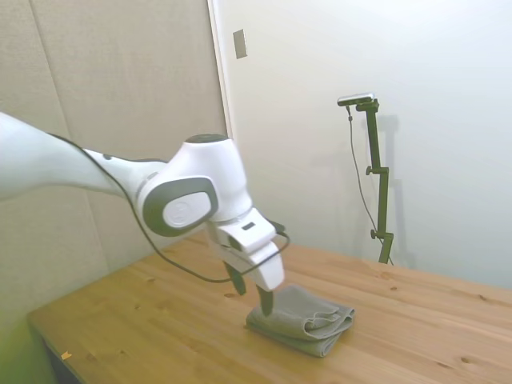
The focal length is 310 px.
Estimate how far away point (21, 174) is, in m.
0.354
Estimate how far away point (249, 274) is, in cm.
54.5
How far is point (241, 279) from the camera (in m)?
0.647
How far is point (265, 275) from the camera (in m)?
0.490
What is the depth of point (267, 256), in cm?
49.2
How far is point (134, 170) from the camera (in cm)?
51.9
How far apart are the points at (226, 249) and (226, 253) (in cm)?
1.6
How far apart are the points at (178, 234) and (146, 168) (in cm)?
13.0
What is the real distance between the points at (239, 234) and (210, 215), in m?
0.056
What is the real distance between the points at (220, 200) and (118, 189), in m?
0.174
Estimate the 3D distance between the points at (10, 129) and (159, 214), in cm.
19.0
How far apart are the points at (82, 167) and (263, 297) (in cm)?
36.3
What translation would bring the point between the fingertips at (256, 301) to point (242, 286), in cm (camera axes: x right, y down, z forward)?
-3.0, -2.4, 2.3
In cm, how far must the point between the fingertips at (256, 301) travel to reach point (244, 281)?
4.8
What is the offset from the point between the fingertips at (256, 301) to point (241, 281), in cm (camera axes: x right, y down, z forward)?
-3.1, -3.5, 1.9
